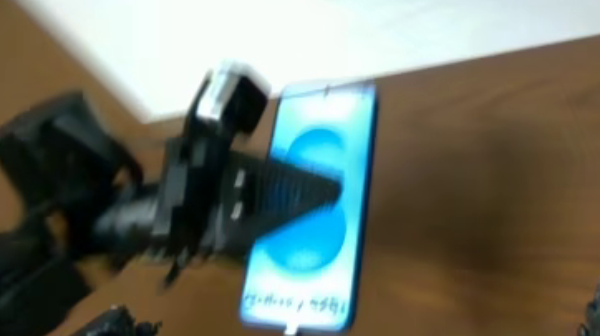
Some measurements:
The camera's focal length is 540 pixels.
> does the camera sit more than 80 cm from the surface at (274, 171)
Nope.
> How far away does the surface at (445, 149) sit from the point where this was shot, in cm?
59.2 cm.
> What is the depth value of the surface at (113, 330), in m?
0.093 m.
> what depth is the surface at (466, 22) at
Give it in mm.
633 mm.
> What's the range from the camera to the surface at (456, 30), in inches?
25.6 in.
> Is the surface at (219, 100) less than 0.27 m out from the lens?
Nope.
